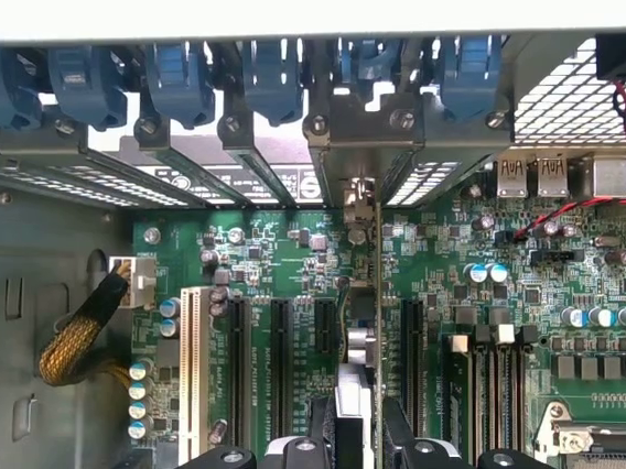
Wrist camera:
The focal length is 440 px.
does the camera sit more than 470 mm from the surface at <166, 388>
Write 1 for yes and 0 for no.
0

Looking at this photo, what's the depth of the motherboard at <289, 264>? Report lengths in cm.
About 21.1 cm.

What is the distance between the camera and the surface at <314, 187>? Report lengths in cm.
About 21.2 cm.

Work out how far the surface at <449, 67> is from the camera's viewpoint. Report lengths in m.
About 0.087 m.

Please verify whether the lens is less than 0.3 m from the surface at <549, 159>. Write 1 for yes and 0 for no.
1

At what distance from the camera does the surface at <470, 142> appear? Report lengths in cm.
About 10.1 cm.

